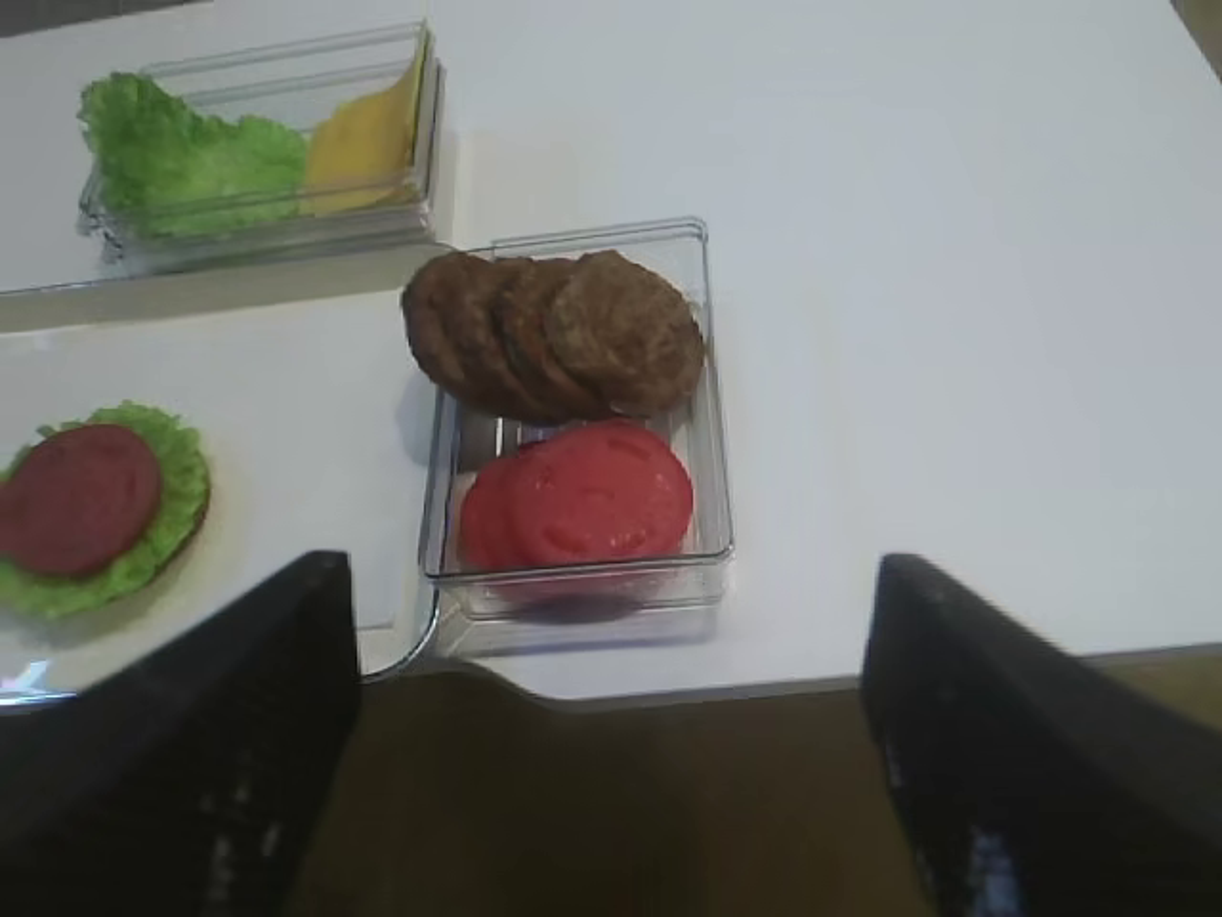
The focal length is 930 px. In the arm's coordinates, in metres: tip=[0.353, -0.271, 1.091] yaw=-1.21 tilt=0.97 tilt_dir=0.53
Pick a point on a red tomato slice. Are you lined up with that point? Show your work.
Red tomato slice: at (604, 491)
Spot straight below the gripper: (776, 891)
Error right in the picture: about -0.061 m
Error up in the picture: about 0.160 m
Picture right, in the arm's axes = (cos(yaw), sin(yaw)) = (cos(-1.21), sin(-1.21)) = (0.353, -0.936)
Picture up, in the arm's axes = (-sin(yaw), cos(yaw)) = (0.936, 0.353)
Move = error right * picture right + error up * picture up = -0.061 * (0.353, -0.936) + 0.160 * (0.936, 0.353) = (0.128, 0.114) m
New position = tip + move = (0.353, -0.271) + (0.128, 0.114) = (0.481, -0.157) m
Length of the move = sqrt(0.128^2 + 0.114^2) = 0.171 m
Lined up (within 0.02 m)? 0.171 >= 0.02, so no
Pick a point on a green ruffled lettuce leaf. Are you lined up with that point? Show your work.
Green ruffled lettuce leaf: at (48, 597)
Spot straight below the gripper: (776, 891)
Error right in the picture: about -0.323 m
Error up in the picture: about 0.126 m
Picture right, in the arm's axes = (cos(yaw), sin(yaw)) = (cos(-1.21), sin(-1.21)) = (0.353, -0.936)
Picture up, in the arm's axes = (-sin(yaw), cos(yaw)) = (0.936, 0.353)
Move = error right * picture right + error up * picture up = -0.323 * (0.353, -0.936) + 0.126 * (0.936, 0.353) = (0.004, 0.347) m
New position = tip + move = (0.353, -0.271) + (0.004, 0.347) = (0.357, 0.076) m
Length of the move = sqrt(0.004^2 + 0.347^2) = 0.347 m
Lined up (within 0.02 m)? 0.347 >= 0.02, so no
